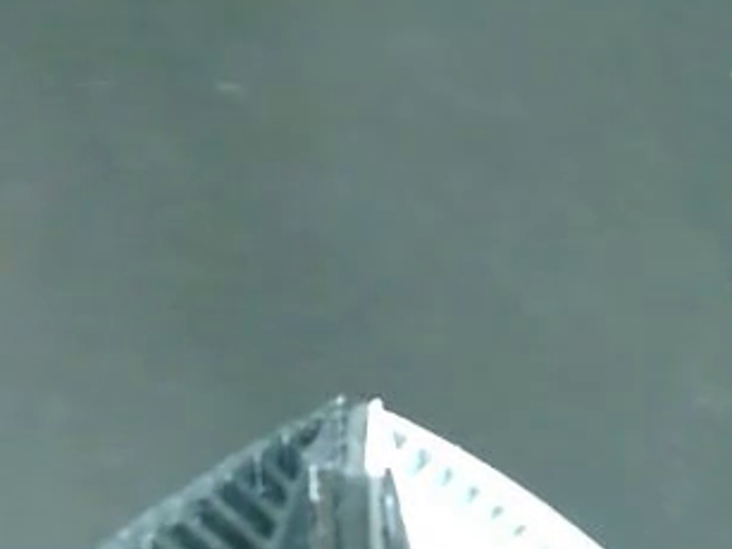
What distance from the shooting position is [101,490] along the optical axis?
0.250 metres

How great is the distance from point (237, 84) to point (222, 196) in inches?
0.97

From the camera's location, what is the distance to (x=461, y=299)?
0.745 feet

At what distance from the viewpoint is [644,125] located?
0.707 feet

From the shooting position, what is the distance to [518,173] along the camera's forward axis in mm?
223

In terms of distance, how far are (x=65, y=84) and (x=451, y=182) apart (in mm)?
91

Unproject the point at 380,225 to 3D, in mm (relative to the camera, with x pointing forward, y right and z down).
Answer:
(231, 3, -10)

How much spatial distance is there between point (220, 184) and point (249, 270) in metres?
0.020

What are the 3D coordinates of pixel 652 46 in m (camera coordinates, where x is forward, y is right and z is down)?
(0.215, 0.058, -0.046)

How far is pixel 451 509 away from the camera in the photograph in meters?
0.116

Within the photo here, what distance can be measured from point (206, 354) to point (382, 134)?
6.3cm

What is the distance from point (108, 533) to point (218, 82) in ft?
0.343

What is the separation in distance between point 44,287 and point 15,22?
0.060 meters

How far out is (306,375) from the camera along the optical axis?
236 millimetres

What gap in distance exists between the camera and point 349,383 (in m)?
0.234

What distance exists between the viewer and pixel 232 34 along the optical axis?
0.238 m

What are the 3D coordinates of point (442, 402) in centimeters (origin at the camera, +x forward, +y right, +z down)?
(22.9, 1.6, 2.7)

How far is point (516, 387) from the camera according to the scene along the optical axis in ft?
0.738
